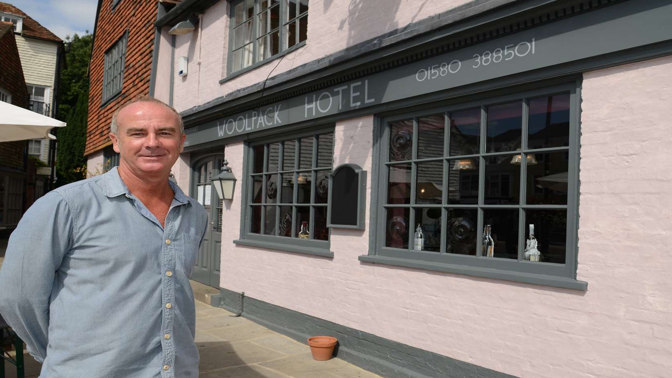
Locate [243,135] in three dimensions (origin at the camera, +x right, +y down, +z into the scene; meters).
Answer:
(-1.37, -0.79, 8.10)

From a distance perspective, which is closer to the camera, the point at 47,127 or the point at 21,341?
the point at 21,341

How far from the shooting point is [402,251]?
17.6 ft

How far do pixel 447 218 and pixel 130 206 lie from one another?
3521 mm

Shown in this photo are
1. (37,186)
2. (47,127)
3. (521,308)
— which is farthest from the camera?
(37,186)

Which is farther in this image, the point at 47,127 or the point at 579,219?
the point at 47,127

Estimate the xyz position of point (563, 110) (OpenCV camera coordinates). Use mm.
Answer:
(1730, -595, 4154)

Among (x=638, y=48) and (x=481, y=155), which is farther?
(x=481, y=155)

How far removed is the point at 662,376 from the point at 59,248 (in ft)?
11.4

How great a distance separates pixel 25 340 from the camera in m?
1.90

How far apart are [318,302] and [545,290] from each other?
301cm

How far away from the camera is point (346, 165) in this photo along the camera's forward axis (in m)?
5.95

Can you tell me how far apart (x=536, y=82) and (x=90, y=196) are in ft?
11.3

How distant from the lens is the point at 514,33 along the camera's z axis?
433cm

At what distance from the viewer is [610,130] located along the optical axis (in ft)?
12.2

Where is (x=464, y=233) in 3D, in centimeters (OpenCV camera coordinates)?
(114, 39, 482)

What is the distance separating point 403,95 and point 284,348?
317 centimetres

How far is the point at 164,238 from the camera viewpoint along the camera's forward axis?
1946 millimetres

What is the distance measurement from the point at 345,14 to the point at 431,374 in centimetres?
398

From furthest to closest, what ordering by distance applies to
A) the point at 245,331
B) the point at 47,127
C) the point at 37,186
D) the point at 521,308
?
the point at 37,186 > the point at 245,331 > the point at 47,127 > the point at 521,308

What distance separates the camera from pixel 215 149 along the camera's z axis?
9358 millimetres

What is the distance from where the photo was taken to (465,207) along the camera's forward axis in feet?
15.6

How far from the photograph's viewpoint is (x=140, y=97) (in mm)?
2024
